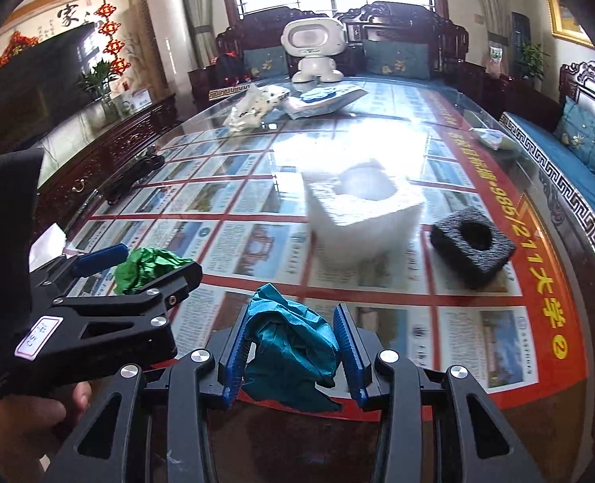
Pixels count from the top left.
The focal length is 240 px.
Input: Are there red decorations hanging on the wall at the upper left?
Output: Yes, red decorations are hanging on the wall at the upper left.
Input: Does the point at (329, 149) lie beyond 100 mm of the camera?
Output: yes
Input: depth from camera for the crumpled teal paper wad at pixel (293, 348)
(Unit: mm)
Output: 93
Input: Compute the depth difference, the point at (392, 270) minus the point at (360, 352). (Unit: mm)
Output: 110
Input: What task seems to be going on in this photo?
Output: A gripper is picking up or moving a crumpled wad above a table.
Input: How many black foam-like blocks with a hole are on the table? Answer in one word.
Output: One
